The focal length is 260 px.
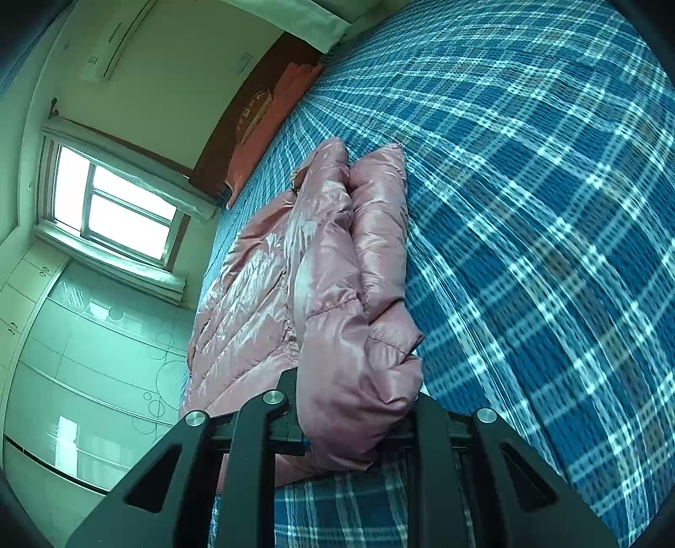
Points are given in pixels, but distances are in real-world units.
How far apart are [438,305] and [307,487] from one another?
0.173 m

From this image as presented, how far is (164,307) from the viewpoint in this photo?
2263 millimetres

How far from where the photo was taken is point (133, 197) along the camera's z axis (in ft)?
5.597

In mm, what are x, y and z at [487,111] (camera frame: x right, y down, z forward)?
(117, -137, 150)

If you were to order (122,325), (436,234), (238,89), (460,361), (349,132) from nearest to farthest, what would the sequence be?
(460,361), (436,234), (349,132), (238,89), (122,325)

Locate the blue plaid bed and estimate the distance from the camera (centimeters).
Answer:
(549, 211), 10.5 centimeters

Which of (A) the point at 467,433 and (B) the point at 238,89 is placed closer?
(A) the point at 467,433

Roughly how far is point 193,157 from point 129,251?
1.288m

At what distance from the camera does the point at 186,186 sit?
159.2cm

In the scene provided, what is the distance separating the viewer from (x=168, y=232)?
2005mm

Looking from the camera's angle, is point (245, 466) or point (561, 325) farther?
point (561, 325)

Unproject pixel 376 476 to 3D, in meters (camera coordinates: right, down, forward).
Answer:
(0.021, 0.117, 0.125)

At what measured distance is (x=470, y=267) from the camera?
14.1 cm

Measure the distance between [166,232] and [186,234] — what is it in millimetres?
322

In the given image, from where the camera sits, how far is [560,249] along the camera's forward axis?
9.6 cm

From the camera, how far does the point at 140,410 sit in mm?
1436

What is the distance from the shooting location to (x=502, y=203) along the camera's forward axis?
131 mm

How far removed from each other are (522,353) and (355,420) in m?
0.087
